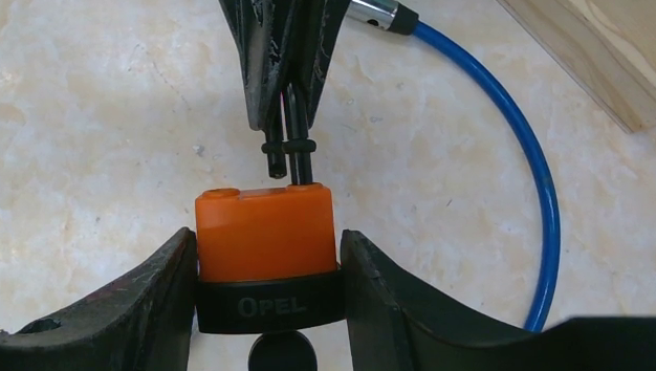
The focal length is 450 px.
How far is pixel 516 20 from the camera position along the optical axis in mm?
428

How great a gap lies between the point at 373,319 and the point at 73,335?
0.058 m

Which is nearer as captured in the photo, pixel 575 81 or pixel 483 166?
pixel 483 166

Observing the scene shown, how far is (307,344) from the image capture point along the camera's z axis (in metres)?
0.142

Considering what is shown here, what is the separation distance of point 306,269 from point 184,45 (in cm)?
28.1

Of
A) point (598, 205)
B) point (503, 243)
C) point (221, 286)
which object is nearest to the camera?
point (221, 286)

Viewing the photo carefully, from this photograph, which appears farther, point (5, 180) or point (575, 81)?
point (575, 81)

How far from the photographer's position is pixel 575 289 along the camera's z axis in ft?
1.294

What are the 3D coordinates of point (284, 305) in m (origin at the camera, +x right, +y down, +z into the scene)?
(-0.013, 0.034, 0.130)

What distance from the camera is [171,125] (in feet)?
1.118

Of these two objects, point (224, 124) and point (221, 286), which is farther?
point (224, 124)

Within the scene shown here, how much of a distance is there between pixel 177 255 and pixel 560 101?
40.6 cm

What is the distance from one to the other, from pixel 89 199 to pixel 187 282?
247 mm

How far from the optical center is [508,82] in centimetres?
41.5

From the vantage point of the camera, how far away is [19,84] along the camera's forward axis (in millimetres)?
319

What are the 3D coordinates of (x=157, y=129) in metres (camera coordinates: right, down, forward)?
(-0.131, -0.043, 0.338)

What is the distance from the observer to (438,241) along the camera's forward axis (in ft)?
1.226

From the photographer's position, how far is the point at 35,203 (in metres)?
0.309

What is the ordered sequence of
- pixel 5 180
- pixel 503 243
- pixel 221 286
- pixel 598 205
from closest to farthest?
1. pixel 221 286
2. pixel 5 180
3. pixel 503 243
4. pixel 598 205

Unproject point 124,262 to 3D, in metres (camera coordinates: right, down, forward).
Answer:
(-0.148, 0.056, 0.316)

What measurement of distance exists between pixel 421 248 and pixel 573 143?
0.575 ft

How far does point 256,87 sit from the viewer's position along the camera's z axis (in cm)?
14.1

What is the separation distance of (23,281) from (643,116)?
0.511 meters
